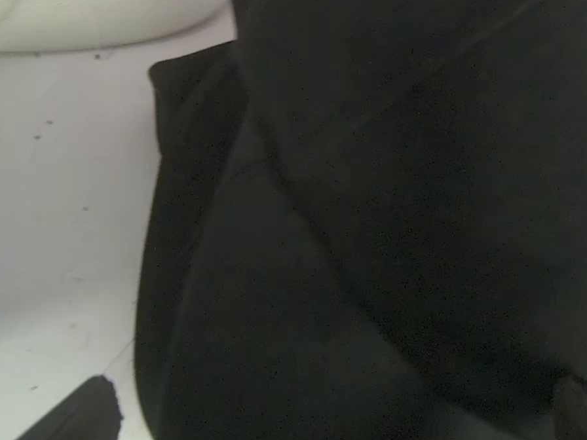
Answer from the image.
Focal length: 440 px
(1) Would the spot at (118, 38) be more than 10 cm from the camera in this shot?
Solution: yes
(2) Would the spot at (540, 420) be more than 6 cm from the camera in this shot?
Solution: yes
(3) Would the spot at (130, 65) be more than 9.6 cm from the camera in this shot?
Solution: yes
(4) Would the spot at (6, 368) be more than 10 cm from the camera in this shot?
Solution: yes
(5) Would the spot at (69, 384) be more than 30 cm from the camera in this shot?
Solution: no
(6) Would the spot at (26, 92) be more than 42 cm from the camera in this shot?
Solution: no
